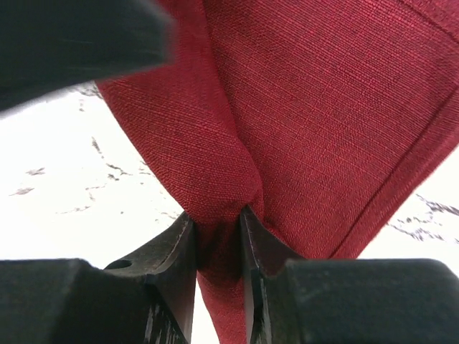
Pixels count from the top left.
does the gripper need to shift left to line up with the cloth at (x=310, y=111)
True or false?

false

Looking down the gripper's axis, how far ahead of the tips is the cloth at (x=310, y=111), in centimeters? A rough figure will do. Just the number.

2

